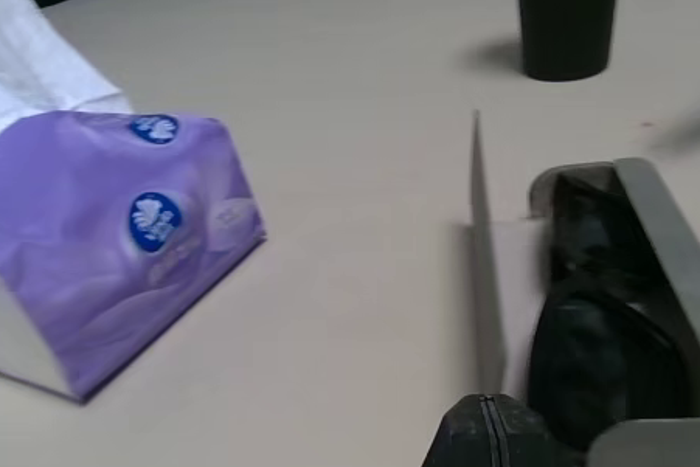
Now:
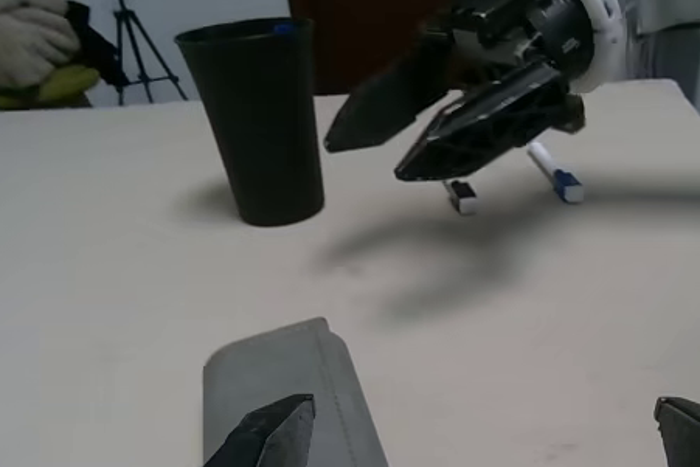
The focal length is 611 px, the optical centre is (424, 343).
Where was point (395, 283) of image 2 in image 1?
[690, 136]
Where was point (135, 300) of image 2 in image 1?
[431, 134]
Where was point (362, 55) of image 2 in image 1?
out of view
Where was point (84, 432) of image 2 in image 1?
[403, 228]
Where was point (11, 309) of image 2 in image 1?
[324, 135]
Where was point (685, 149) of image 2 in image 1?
out of view
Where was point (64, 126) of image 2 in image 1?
out of view
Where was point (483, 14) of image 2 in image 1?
out of view
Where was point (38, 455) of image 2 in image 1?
[366, 241]
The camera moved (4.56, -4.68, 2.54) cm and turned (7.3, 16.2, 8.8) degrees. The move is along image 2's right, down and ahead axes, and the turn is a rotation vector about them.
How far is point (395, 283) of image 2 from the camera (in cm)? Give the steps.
Match in image 1: (690, 136)
Lens distortion: small
With the camera's turn undone = (690, 136) rotated by (-7.3, -16.2, -8.8) degrees = (473, 209)
Parallax in x = 473 − 395 = 78 px
Pixels from centre = 473 − 424 = 49 px
Depth = (focal length × move right − pixels from centre × move ahead) ÷ parallax = (611 × 4.56 − 49 × 2.54) ÷ 78 = (2786.16 − 124.46) ÷ 78 = 2661.7 ÷ 78 = 34.1 cm
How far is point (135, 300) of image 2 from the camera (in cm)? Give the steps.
Match in image 1: (431, 134)
Lens distortion: small
With the camera's turn undone = (431, 134) rotated by (-7.3, -16.2, -8.8) degrees = (230, 226)
Parallax in x = 230 − 135 = 95 px
Pixels from centre = 230 − 424 = -194 px
Depth = (focal length × move right − pixels from centre × move ahead) ÷ parallax = (611 × 4.56 − (-194) × 2.54) ÷ 95 = (2786.16 − (-492.76)) ÷ 95 = 3278.92 ÷ 95 = 34.5 cm
